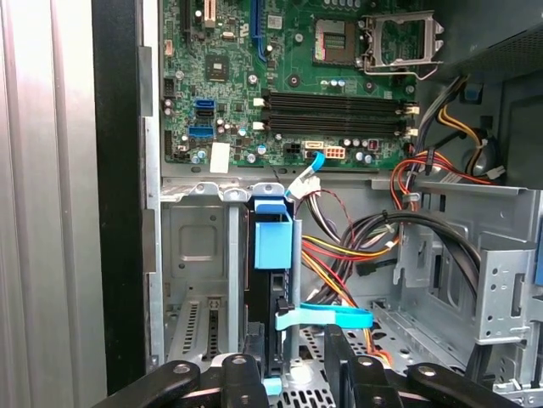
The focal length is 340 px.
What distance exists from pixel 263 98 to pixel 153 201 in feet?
0.58

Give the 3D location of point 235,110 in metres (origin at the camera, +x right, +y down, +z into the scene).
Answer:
(-0.033, -0.090, 0.309)

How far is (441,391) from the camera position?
97 mm

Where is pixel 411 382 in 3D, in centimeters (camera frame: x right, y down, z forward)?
(4.5, 5.5, 10.5)

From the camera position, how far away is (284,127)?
0.31 meters

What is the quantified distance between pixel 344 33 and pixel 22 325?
1.370ft

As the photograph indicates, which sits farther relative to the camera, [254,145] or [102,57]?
[254,145]

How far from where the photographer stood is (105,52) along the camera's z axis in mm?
147

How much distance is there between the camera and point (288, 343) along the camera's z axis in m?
0.20

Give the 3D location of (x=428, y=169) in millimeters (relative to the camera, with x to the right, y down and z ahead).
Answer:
(143, -36, 305)

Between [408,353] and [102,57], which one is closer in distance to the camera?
[102,57]

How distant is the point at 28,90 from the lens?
0.30m

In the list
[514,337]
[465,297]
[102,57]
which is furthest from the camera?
[465,297]

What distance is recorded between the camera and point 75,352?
1.090 ft

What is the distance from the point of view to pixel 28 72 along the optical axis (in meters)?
0.30

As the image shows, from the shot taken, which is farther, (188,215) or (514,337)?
(188,215)

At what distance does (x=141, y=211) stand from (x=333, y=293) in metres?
0.19

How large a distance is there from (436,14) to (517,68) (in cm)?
8.9

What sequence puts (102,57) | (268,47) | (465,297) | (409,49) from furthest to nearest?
(409,49) > (268,47) > (465,297) > (102,57)

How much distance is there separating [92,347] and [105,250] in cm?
23.8

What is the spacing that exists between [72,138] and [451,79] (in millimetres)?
377

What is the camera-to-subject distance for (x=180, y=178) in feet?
1.04

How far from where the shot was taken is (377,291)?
0.37m
